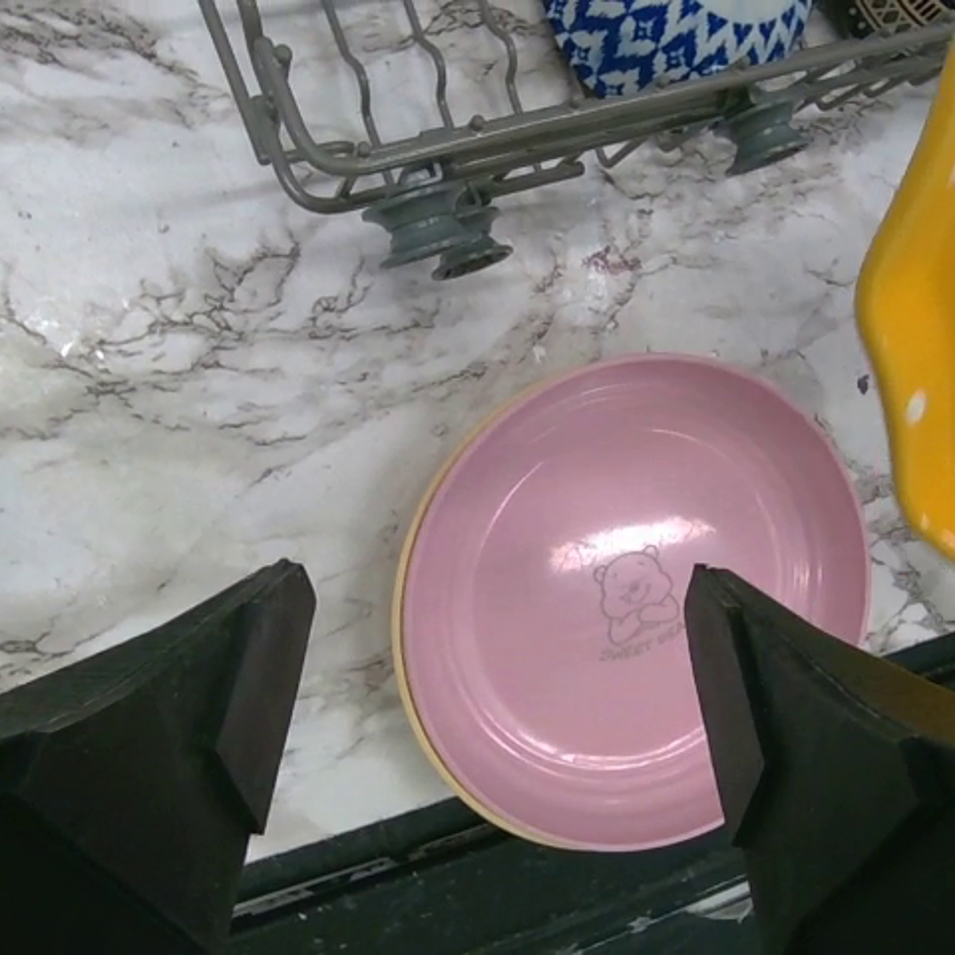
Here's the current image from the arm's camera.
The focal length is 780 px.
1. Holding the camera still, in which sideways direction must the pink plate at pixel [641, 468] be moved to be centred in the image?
left
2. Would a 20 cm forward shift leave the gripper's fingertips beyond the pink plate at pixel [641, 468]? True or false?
true
